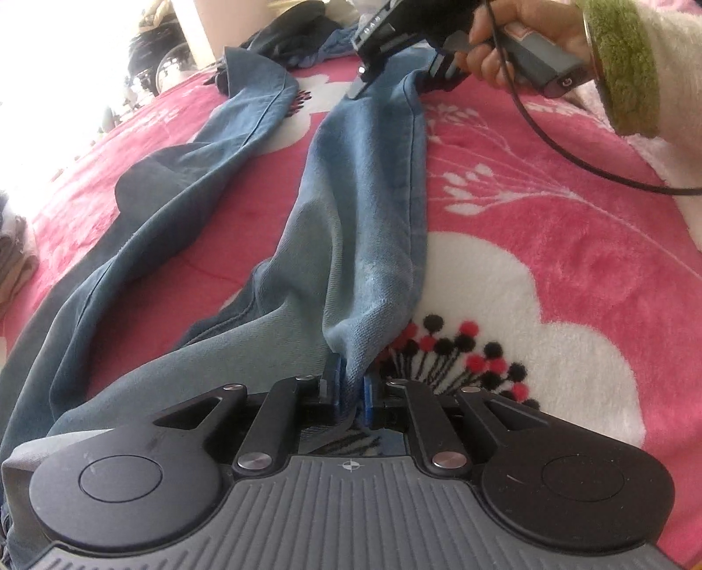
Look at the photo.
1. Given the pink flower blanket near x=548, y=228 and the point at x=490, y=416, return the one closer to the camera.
the point at x=490, y=416
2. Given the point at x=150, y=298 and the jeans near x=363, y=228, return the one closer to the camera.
the jeans near x=363, y=228
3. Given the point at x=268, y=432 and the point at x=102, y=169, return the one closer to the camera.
the point at x=268, y=432
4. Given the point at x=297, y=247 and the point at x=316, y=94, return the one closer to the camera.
the point at x=297, y=247
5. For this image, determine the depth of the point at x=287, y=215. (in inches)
9.8 inches
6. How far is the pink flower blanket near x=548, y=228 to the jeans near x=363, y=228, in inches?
5.1 inches
